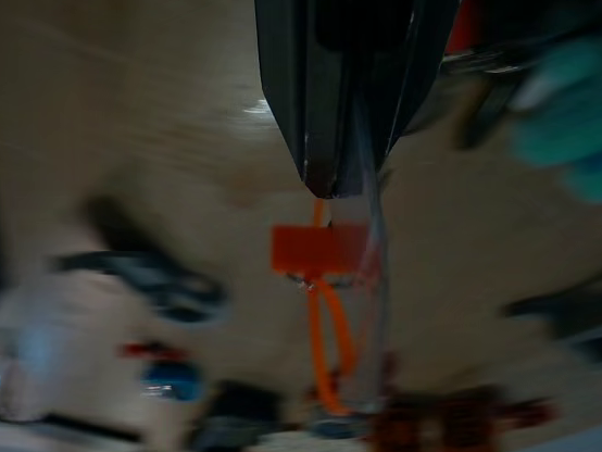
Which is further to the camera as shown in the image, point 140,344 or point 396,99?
point 140,344

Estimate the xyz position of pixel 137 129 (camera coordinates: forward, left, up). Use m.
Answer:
(0.248, 0.094, 0.055)

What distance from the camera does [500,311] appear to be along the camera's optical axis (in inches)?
15.03

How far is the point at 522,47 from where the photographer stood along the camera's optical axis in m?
0.188

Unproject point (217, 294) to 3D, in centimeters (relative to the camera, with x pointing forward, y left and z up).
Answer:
(36.9, 7.1, -6.0)

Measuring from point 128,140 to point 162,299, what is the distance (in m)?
0.170

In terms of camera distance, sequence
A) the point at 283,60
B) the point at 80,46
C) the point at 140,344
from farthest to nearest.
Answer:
1. the point at 140,344
2. the point at 80,46
3. the point at 283,60

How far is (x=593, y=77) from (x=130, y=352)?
1.530 feet

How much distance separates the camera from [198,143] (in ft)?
0.837

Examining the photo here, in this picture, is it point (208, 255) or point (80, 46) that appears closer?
point (80, 46)

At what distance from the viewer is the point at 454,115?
0.725ft

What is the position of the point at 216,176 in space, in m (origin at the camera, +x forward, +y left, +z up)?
(0.274, 0.053, 0.031)

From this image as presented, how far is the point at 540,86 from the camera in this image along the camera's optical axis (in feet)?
0.650

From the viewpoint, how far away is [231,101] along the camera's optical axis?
0.760 feet

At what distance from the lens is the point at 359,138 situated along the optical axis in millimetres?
75

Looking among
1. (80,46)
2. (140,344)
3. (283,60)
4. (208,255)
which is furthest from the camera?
(140,344)

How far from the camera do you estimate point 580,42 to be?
0.181m

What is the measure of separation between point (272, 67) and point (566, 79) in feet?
0.580

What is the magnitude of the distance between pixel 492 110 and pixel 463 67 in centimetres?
3.2

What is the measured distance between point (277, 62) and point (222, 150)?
0.633 ft

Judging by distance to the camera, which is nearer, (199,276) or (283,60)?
(283,60)

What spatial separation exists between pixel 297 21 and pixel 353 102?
0.016 meters

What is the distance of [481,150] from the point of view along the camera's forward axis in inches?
9.30
